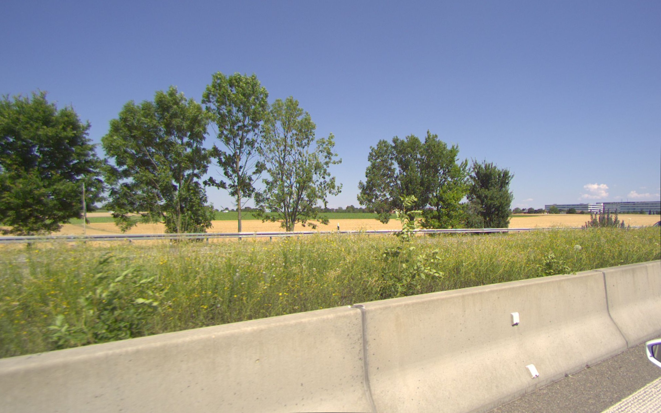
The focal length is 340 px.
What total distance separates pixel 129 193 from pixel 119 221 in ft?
5.89

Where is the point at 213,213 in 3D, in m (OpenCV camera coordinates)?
(-8.28, 0.31, 23.46)

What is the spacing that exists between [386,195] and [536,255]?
29196 mm

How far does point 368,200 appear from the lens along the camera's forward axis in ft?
103

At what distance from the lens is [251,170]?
26238 millimetres

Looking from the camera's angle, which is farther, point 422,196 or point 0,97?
point 422,196

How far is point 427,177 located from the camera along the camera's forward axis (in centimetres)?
3189

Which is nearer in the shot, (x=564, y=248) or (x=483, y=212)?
(x=564, y=248)

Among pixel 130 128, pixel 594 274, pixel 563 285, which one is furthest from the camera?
pixel 130 128

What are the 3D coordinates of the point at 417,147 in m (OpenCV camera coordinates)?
(8.50, -5.96, 34.26)

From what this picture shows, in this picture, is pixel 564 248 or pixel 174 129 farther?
pixel 174 129

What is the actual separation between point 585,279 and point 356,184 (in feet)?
95.8

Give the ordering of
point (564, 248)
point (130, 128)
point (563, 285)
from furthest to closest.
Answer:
1. point (130, 128)
2. point (564, 248)
3. point (563, 285)

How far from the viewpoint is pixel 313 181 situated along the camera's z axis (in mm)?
28344

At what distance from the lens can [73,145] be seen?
742 inches

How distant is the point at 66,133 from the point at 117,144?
2371mm

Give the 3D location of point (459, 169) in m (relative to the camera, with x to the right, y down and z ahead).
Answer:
(13.40, -4.04, 36.02)

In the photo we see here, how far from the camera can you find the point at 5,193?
17264mm

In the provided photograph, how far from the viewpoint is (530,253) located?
4765 mm

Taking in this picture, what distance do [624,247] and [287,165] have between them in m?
25.1

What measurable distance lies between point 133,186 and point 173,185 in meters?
3.29

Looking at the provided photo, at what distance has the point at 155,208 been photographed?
22.6m

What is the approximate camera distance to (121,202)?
21153 mm
